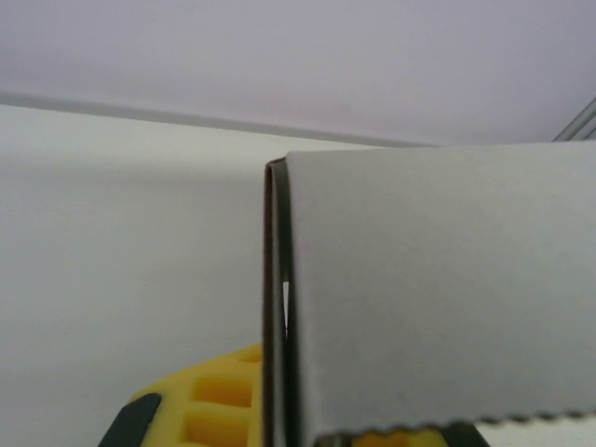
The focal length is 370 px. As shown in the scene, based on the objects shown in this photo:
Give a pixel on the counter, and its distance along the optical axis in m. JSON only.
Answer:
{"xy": [122, 234], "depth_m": 0.326}

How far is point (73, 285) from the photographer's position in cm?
28.5

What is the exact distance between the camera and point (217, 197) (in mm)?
386

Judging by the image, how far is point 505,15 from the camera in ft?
1.491

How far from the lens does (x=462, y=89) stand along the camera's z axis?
0.534 meters

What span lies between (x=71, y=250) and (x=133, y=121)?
0.187 metres

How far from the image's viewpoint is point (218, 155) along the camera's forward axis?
42.9cm

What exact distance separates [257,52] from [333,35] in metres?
0.094

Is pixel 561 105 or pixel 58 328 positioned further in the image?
pixel 561 105

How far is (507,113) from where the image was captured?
0.585m

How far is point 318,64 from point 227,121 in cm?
13.8

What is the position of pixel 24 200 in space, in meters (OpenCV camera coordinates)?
(-0.240, -0.020, 0.320)

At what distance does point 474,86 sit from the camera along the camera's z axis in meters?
0.532

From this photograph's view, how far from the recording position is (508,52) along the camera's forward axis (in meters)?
0.497

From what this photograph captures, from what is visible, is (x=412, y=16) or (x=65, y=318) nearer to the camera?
(x=65, y=318)

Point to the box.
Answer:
(438, 298)

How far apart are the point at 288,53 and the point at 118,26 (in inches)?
7.43

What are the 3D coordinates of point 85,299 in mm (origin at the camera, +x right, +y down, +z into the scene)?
(-163, 59, 281)

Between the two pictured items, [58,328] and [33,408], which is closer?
[33,408]
